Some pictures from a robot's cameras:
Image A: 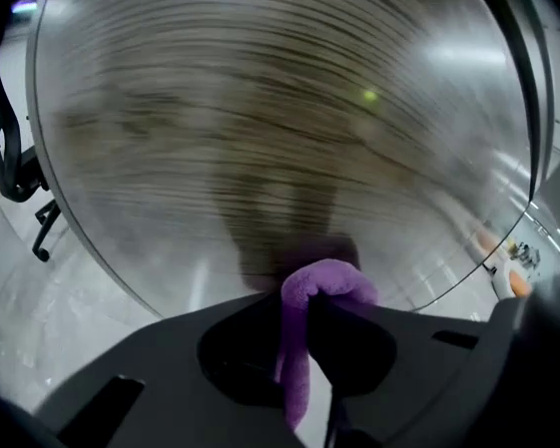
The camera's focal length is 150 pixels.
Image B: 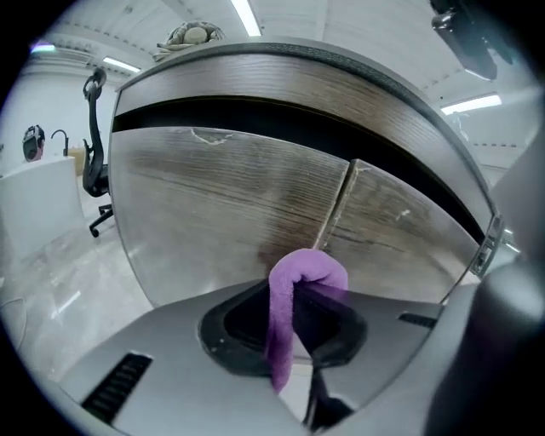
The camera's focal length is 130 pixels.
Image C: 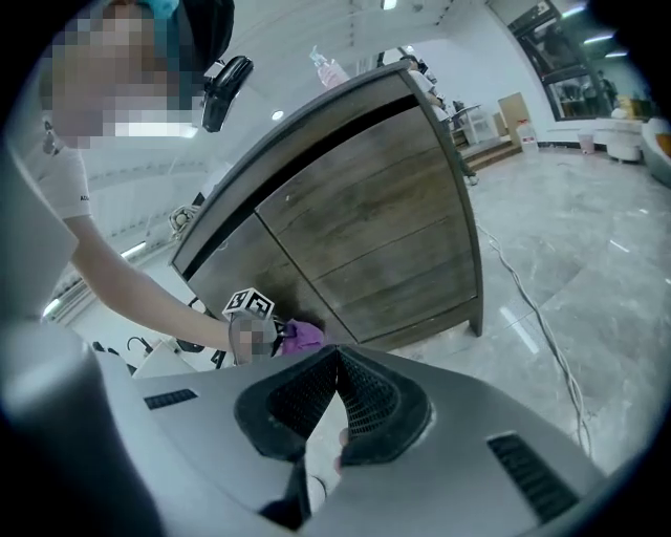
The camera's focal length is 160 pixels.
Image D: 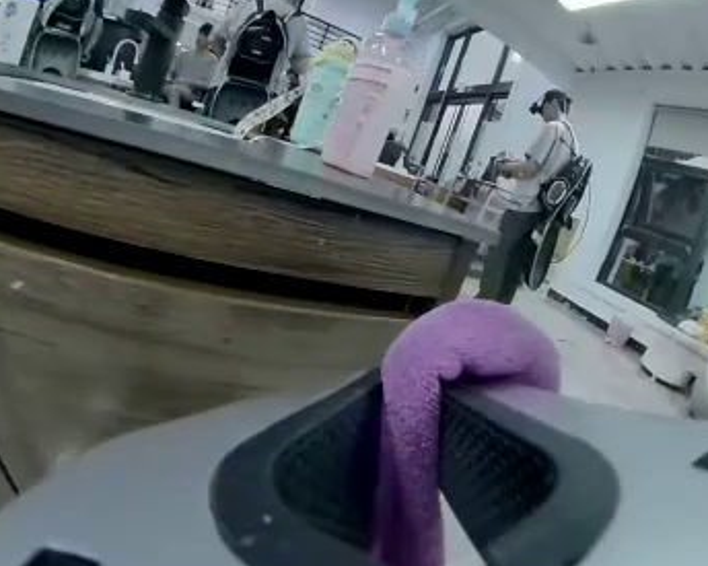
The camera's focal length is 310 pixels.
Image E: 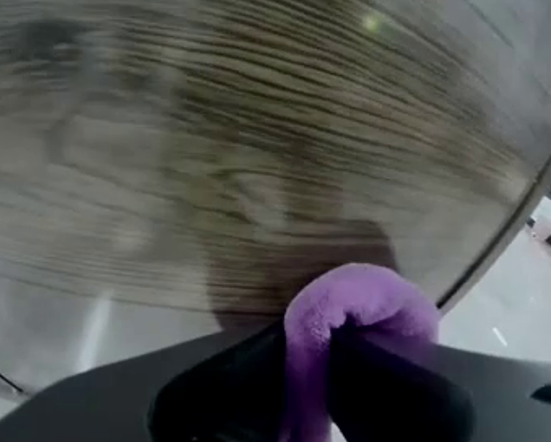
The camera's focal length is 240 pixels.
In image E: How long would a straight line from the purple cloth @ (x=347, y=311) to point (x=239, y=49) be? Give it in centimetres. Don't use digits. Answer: nine centimetres
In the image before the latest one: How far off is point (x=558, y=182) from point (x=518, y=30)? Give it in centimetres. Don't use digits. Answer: two hundred thirty-eight centimetres
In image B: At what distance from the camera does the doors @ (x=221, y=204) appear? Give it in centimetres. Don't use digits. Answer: twelve centimetres
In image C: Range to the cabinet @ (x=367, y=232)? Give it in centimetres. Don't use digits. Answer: twenty-nine centimetres
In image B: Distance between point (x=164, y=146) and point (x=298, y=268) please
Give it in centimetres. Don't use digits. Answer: eighteen centimetres
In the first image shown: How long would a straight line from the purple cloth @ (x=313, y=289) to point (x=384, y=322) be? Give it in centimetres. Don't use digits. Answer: four centimetres
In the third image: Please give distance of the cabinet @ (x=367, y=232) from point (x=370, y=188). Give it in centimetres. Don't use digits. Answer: eight centimetres
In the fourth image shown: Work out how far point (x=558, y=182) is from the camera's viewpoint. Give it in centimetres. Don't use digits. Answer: one hundred fifty-eight centimetres
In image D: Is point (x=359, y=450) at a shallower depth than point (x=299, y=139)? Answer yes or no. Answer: yes
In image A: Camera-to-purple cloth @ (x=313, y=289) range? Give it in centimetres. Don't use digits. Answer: nine centimetres
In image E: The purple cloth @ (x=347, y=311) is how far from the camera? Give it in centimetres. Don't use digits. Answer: nine centimetres
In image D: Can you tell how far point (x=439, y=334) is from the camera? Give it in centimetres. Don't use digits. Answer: ten centimetres
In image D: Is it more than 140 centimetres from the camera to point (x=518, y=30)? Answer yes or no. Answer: yes
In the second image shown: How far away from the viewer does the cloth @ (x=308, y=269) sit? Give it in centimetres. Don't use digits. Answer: nine centimetres
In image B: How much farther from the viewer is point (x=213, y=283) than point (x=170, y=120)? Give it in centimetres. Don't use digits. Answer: seven centimetres
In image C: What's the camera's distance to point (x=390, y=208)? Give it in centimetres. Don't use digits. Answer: twenty-seven centimetres
